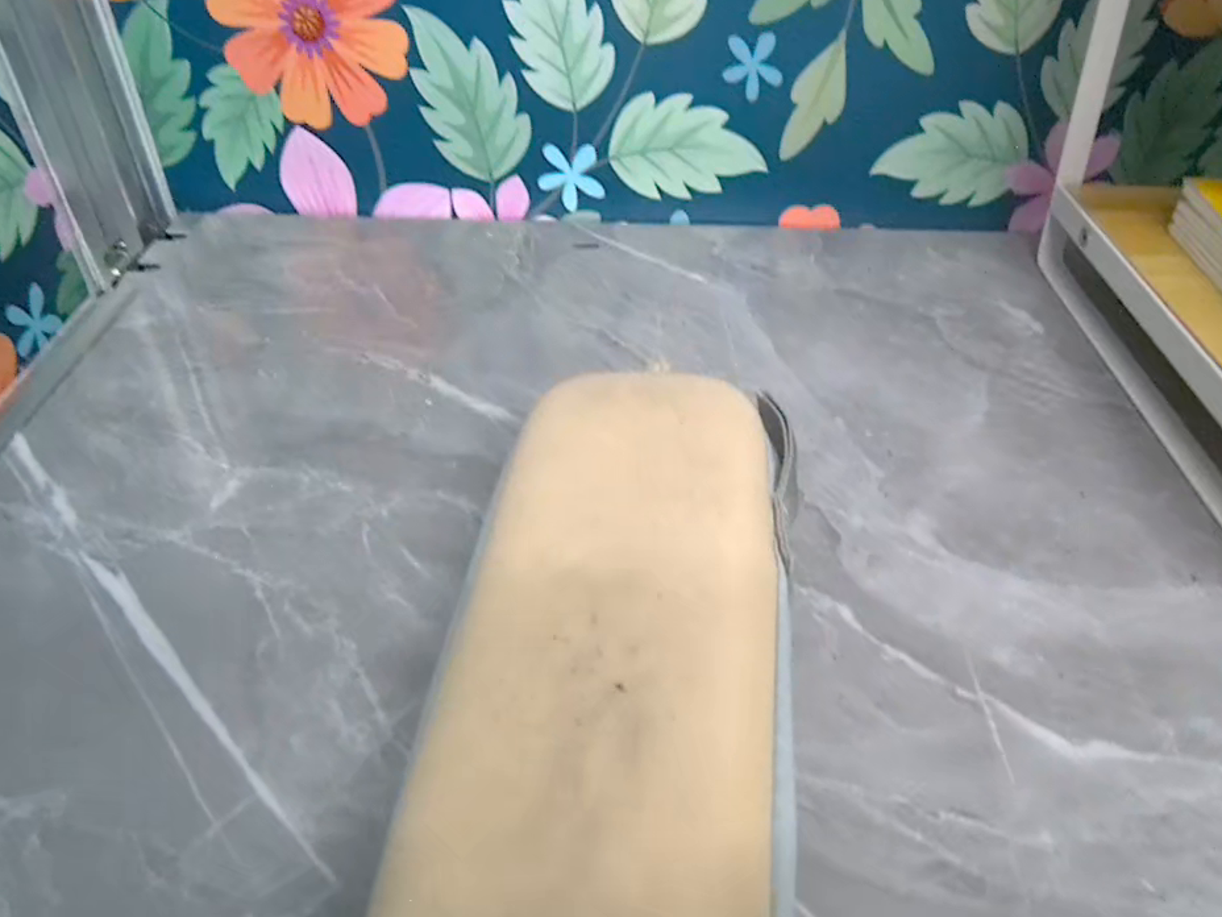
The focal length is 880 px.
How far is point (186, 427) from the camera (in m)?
0.30
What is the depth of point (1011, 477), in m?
0.30
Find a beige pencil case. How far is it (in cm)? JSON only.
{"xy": [601, 725], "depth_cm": 16.7}
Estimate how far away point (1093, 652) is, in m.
0.24
